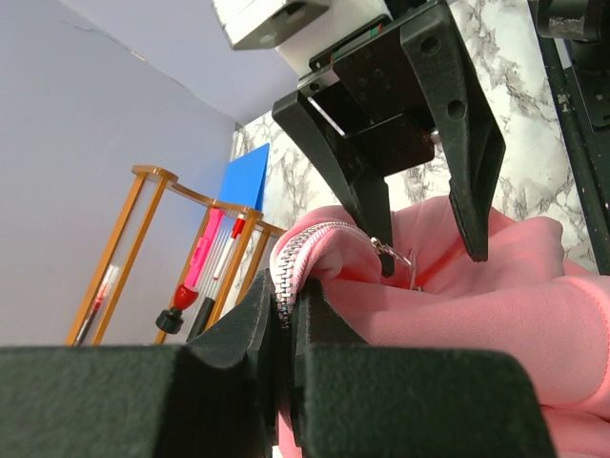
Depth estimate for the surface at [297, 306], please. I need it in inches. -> From where the picture was taken, the surface at [297, 306] is about 4.1 inches away.
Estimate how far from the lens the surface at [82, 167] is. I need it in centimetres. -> The surface at [82, 167] has a depth from the camera of 71.2 centimetres.
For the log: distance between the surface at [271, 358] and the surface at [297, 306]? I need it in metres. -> A straight line from the surface at [271, 358] to the surface at [297, 306] would be 0.026 metres long.
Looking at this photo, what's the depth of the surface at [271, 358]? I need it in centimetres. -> Relative to the camera, the surface at [271, 358] sits at a depth of 8.1 centimetres.
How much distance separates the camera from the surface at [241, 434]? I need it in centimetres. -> The distance between the lens and the surface at [241, 434] is 6.1 centimetres.
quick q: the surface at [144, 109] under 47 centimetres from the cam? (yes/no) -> No
